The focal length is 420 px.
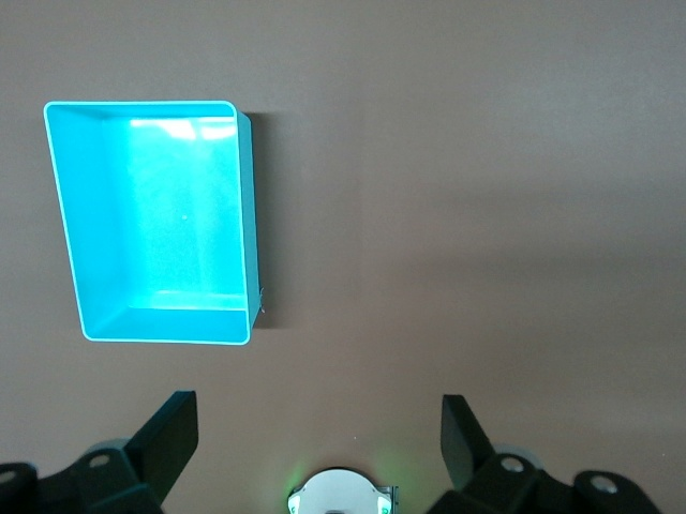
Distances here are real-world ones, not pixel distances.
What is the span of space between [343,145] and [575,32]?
0.342 m

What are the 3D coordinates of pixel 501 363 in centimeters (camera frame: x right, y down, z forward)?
(25.4, 16.7, 67.9)

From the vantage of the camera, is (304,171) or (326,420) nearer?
(304,171)

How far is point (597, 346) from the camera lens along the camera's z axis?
0.666 meters

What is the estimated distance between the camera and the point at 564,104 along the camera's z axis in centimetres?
57.3

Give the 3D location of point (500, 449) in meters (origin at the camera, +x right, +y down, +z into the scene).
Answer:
(0.269, 0.329, 0.722)

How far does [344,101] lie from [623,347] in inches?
23.02

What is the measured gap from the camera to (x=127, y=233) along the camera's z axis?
645mm

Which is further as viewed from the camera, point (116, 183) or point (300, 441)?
point (300, 441)

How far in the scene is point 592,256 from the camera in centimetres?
62.8

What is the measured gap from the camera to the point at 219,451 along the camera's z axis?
0.742m

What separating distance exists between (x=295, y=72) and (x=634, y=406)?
76.0 centimetres

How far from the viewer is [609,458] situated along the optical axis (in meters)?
0.720

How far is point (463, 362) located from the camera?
68.1 cm

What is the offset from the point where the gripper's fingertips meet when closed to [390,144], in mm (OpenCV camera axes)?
(74, -231, 431)

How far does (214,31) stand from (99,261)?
36.8 centimetres

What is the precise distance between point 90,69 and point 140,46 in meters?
0.081

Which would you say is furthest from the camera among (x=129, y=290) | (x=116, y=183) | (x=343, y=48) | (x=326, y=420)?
(x=326, y=420)

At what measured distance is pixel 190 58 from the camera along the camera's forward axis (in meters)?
0.573

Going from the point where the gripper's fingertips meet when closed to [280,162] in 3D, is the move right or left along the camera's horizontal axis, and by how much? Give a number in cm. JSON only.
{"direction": "left", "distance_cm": 8.6}

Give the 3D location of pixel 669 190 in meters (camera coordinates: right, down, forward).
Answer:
(0.469, -0.104, 0.598)

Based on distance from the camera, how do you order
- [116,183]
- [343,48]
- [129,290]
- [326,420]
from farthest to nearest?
1. [326,420]
2. [129,290]
3. [116,183]
4. [343,48]

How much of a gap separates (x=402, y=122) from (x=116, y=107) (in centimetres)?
37.8

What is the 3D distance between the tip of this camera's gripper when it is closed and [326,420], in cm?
59.4

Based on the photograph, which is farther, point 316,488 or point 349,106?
point 316,488

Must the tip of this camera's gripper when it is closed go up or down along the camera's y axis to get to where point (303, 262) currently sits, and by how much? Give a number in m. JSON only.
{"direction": "up", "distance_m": 0.060}

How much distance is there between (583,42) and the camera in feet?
1.811
